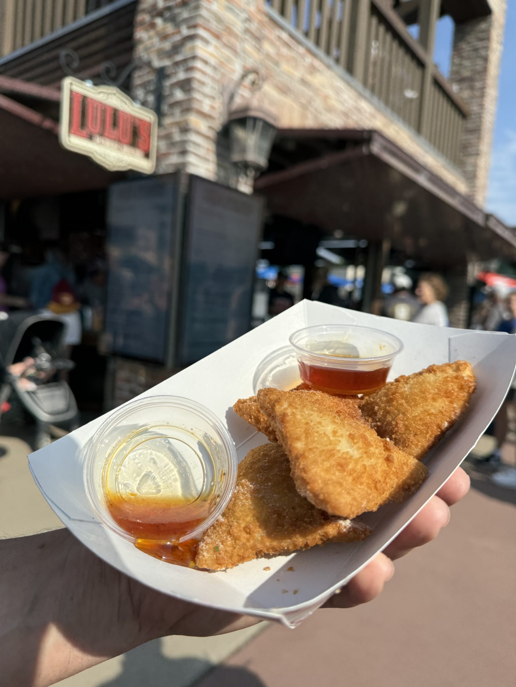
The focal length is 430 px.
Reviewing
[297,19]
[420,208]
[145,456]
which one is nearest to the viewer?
[145,456]

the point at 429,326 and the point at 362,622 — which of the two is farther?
the point at 362,622

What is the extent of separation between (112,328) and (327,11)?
545 cm

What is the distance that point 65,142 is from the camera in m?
3.87

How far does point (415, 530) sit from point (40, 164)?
19.3 feet

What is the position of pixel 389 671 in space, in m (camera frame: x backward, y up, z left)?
(-2.43, -1.87, -0.75)

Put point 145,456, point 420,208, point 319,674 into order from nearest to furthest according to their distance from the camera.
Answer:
1. point 145,456
2. point 319,674
3. point 420,208

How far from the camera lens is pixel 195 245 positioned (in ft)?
15.4

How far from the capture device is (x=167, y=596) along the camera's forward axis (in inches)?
50.8

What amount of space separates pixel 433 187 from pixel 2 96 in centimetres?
501

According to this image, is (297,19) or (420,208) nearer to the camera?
(297,19)

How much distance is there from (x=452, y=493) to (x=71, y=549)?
1232 mm

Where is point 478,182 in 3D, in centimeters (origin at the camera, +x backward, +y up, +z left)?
(-1134, 428, -585)

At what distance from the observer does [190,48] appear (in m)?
4.46

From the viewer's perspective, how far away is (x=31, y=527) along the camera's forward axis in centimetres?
165

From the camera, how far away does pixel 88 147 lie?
13.3 feet

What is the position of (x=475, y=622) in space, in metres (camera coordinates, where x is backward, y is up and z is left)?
(-2.86, -1.87, -1.45)

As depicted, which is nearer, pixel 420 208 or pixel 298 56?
pixel 298 56

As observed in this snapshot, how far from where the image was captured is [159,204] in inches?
183

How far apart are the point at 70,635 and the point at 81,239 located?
7.91 metres

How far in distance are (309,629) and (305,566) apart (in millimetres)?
2078

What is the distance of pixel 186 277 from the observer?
4.69m

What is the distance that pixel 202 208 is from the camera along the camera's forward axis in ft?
15.2
